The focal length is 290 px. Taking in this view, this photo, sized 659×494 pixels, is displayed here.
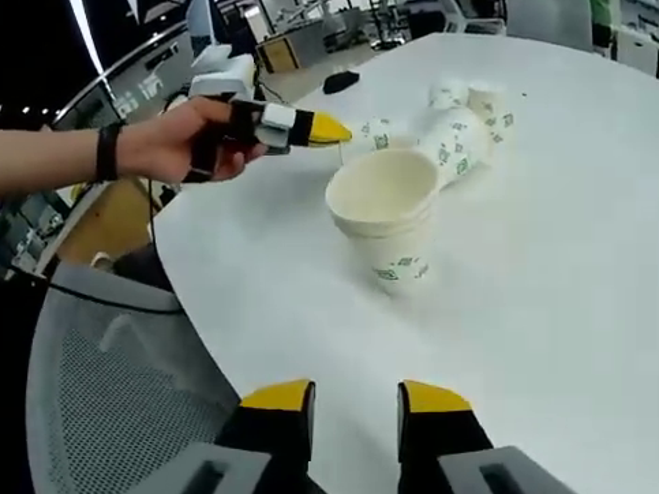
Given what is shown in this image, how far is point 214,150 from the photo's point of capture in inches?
10.76

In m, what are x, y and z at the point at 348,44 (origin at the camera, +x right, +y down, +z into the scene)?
(0.260, -3.612, 4.176)

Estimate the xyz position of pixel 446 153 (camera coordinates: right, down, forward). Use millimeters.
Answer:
(124, -100, 276)

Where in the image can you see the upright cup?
(389, 216)

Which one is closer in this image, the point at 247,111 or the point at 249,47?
the point at 247,111

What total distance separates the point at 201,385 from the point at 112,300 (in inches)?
5.43

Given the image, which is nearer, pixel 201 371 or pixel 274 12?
pixel 201 371

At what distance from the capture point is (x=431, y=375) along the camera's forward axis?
178 millimetres

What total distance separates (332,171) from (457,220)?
0.191m

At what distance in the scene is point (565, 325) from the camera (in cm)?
15.5

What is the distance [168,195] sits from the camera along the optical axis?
1.861m

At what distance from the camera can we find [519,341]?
0.545ft

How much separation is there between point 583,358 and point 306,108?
0.651 m

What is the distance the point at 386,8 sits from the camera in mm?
3424

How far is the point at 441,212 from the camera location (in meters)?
0.270

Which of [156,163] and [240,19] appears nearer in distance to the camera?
[156,163]

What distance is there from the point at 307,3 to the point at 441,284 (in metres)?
5.689

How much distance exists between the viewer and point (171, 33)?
13.506 feet
